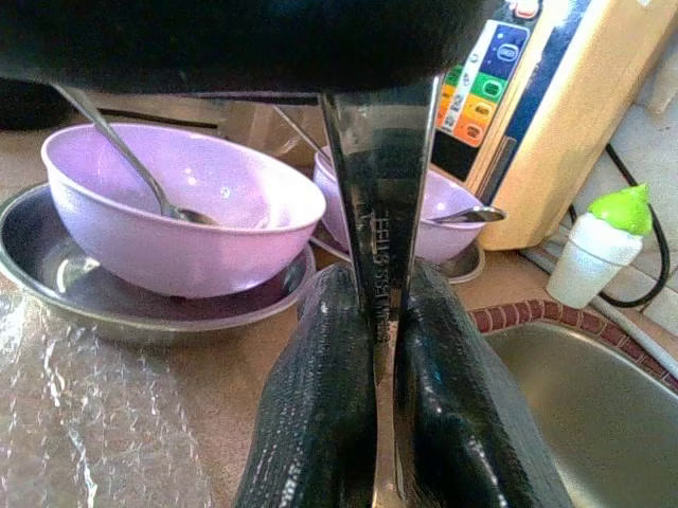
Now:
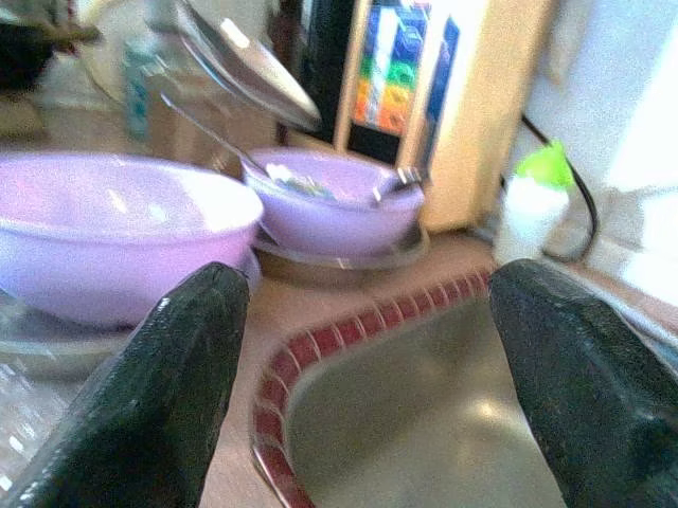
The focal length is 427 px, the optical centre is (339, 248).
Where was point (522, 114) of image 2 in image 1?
[608, 144]
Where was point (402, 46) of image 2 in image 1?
[494, 54]
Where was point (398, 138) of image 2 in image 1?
[473, 148]
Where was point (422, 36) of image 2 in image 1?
[519, 47]
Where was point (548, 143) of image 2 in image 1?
[630, 179]
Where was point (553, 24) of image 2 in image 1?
[666, 52]
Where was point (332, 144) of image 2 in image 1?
hidden
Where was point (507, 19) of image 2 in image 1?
[617, 44]
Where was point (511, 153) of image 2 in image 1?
[586, 183]
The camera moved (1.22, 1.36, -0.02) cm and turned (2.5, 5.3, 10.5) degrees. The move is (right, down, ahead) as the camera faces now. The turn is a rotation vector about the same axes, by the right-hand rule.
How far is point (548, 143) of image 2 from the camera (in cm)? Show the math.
Match in image 1: (630, 179)
Lens distortion: small
With the camera's turn undone = (630, 179) rotated by (-2.5, -5.3, -10.5) degrees = (559, 156)
Parallax in y = 156 - 143 = 13 px
Pixels from centre = 156 - 248 = -92 px
Depth = (focal length · move down - pixels from centre · move ahead) / parallax = (427 · 1.36 - (-92) · (-0.02)) / 13 = (580.72 - 1.84) / 13 = 578.88 / 13 = 44.5 cm
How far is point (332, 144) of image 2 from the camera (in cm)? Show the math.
Match in image 1: hidden, so can't triangulate
Depth by eye ≈ 45.3 cm
